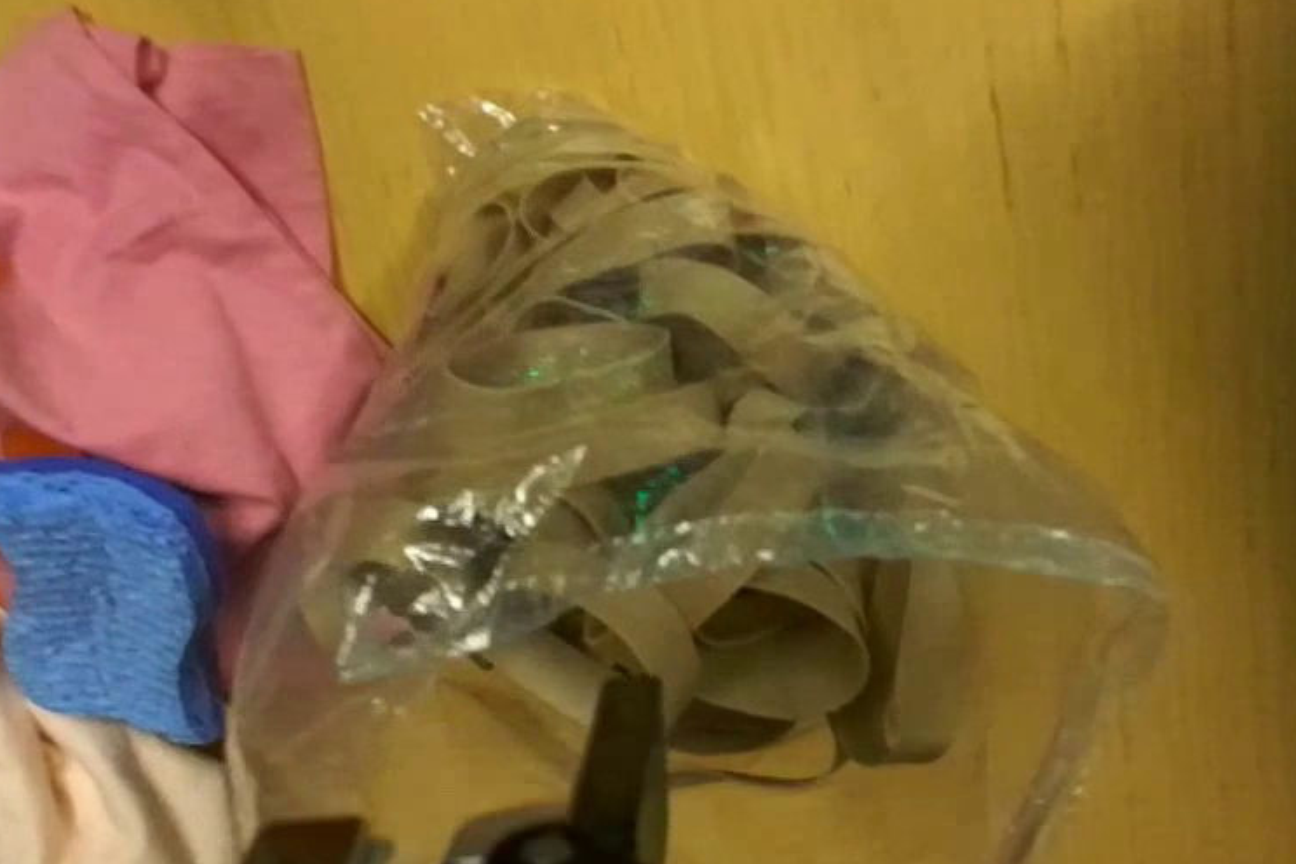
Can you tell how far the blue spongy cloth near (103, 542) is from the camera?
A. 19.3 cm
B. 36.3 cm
B
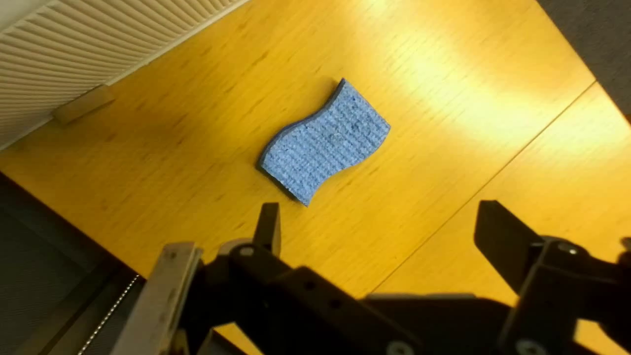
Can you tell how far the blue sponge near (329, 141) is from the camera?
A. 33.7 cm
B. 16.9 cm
A
